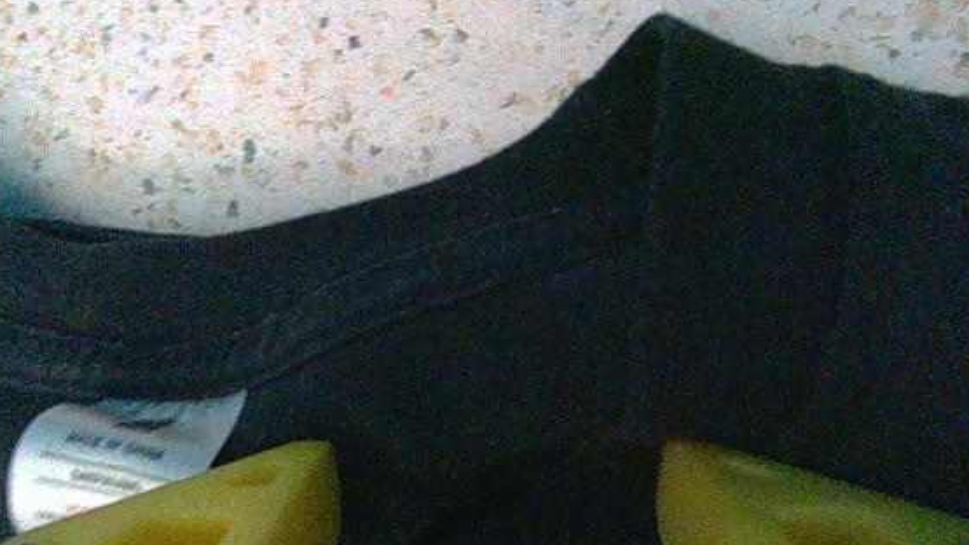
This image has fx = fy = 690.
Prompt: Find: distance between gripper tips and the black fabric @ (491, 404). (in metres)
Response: around 0.010 metres

